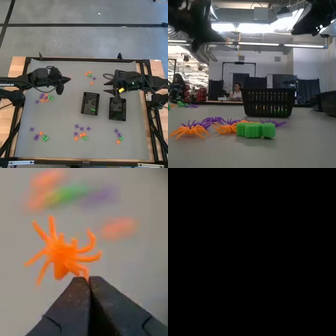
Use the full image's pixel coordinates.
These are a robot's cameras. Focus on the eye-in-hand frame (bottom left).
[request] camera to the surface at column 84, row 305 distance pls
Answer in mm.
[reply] 82 millimetres, roughly.
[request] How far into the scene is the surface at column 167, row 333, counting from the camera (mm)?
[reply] 69 millimetres.
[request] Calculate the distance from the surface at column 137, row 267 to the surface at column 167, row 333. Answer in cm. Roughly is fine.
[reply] Roughly 27 centimetres.
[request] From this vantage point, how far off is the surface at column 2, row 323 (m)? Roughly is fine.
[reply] 0.25 metres.
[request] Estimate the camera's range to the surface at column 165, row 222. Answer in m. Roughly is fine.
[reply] Estimated at 0.40 metres.
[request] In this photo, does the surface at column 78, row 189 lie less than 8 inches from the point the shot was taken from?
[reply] no
